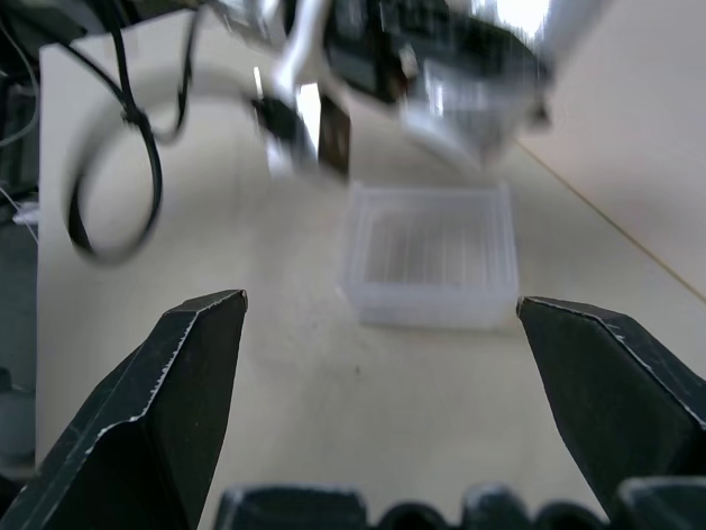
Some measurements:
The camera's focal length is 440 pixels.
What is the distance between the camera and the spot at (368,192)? 337 millimetres
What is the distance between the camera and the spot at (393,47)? 182 millimetres
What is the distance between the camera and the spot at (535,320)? 96 millimetres
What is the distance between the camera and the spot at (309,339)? 266 millimetres
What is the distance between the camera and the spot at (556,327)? 88 millimetres
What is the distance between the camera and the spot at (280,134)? 200 millimetres
